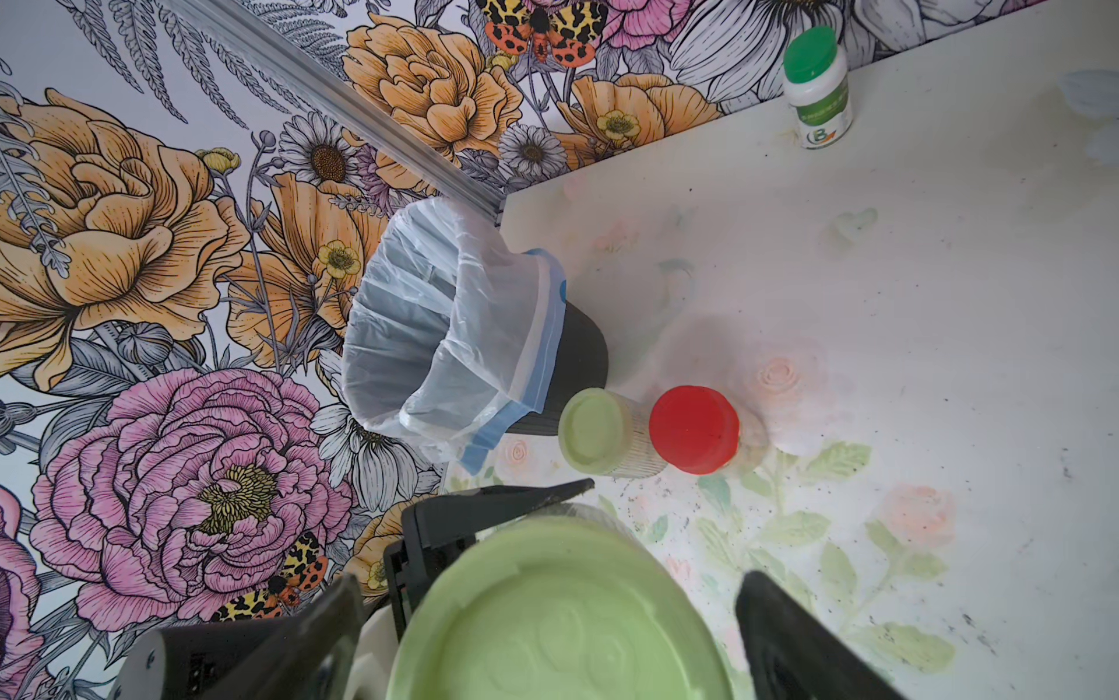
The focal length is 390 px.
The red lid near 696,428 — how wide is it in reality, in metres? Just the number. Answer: 0.07
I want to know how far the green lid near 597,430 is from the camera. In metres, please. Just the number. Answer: 0.38
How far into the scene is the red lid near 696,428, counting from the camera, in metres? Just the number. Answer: 0.32
